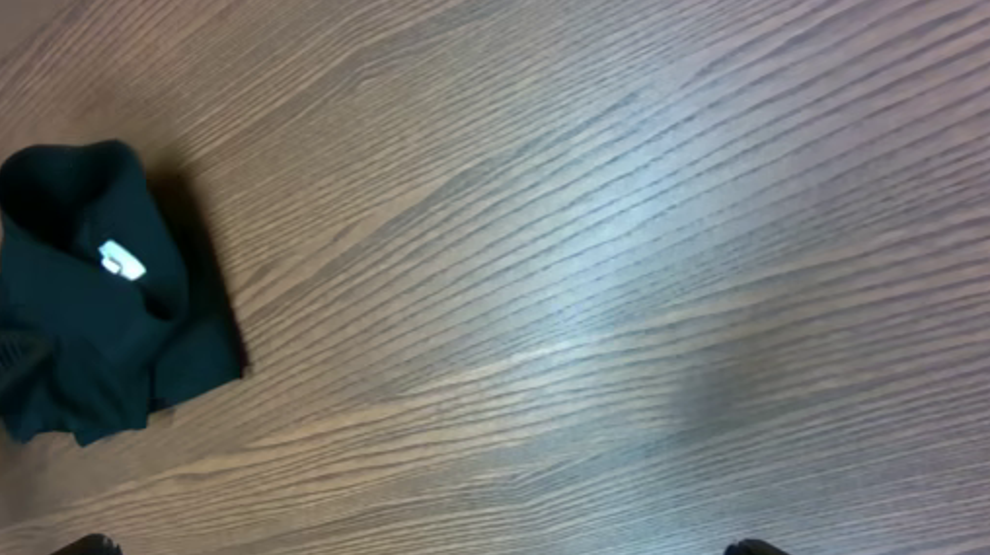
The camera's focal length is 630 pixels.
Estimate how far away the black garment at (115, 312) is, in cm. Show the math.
Real size ≈ 22.0 cm
Endpoints: (115, 143), (115, 431)
Size in pixels = 431 - 143 = 288 px
Distance = focal length · real size / size in pixels = 630 · 22.0 / 288 = 48.1 cm
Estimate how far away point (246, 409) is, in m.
0.482
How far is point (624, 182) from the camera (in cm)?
36.3
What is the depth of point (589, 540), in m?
0.396
